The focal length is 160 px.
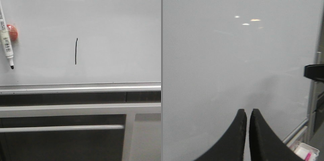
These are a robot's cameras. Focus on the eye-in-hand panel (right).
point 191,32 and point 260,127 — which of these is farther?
point 191,32

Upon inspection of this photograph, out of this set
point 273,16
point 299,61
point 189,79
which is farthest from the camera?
point 299,61

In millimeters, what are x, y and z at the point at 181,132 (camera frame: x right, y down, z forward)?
(-99, 82, 274)

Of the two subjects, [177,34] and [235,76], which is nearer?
[177,34]

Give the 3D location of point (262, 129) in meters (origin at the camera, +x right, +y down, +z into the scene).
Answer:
(0.010, 0.025, 0.086)

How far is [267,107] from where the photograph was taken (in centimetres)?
47.3

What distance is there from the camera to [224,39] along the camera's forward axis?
12.23 inches

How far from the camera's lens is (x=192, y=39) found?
26.2 centimetres

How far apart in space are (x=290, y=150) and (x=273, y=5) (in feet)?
1.33

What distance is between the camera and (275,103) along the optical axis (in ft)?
1.65

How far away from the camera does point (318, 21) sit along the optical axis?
64.3 cm

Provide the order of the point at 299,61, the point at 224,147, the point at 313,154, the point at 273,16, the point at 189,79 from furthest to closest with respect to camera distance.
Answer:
1. the point at 313,154
2. the point at 299,61
3. the point at 273,16
4. the point at 189,79
5. the point at 224,147

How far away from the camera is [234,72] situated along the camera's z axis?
1.141 feet

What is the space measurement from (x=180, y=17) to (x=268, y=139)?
227 millimetres

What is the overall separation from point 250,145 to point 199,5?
0.23 m

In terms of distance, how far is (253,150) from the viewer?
89mm

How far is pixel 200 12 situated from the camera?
0.26 meters

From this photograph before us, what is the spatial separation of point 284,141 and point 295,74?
243 mm

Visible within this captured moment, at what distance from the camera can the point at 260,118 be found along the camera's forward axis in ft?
0.32

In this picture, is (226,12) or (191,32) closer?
(191,32)

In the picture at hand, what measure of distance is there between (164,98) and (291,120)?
490 millimetres

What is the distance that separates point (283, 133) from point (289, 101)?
113mm

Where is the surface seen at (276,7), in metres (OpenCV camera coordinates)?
(0.085, -0.188, 0.420)
